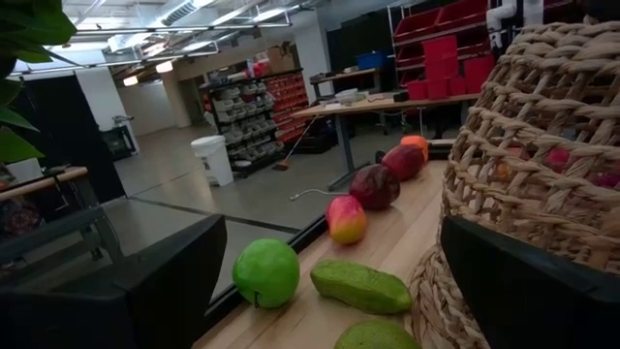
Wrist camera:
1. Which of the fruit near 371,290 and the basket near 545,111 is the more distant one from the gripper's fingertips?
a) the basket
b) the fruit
b
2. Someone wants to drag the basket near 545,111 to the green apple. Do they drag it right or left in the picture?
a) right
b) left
b
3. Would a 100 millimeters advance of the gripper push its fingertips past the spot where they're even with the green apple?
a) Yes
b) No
b
